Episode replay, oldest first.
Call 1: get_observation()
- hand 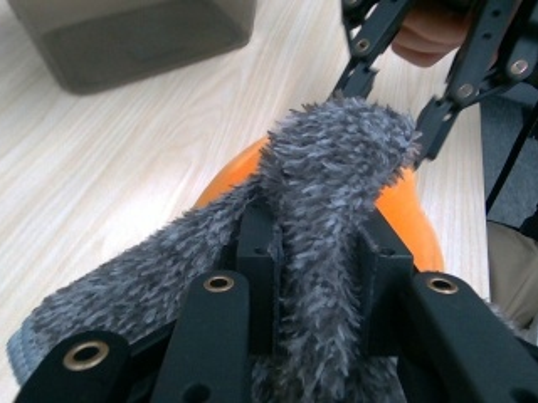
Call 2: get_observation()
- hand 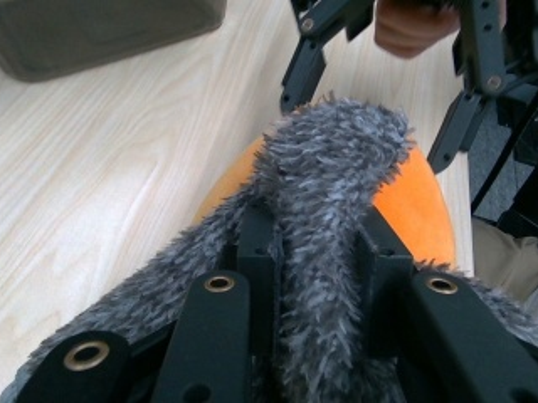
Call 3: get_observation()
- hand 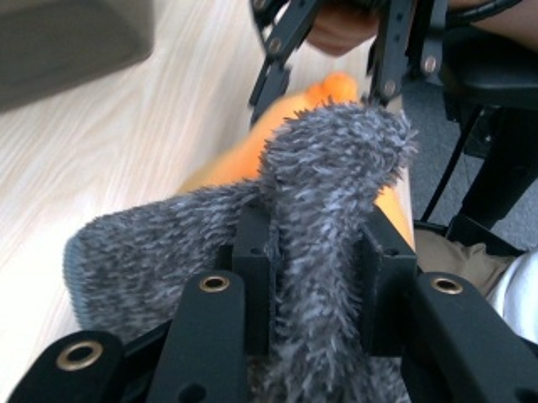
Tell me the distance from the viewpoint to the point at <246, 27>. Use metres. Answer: 0.381
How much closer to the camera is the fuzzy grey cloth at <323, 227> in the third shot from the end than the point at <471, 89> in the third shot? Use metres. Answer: 0.220
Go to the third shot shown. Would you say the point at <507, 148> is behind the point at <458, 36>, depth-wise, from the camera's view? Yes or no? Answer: Yes.
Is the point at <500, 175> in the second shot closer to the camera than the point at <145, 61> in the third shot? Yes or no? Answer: No.
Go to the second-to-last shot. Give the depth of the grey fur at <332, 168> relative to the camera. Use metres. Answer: 0.091
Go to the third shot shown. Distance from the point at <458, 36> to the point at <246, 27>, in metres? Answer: 0.206
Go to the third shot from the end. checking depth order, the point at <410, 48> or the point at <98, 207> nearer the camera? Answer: point at <410, 48>
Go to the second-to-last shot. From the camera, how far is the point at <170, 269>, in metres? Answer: 0.094
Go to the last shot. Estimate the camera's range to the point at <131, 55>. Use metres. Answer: 0.318
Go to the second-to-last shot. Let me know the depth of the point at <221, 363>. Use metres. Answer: 0.053
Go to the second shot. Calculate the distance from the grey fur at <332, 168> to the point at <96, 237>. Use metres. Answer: 0.184
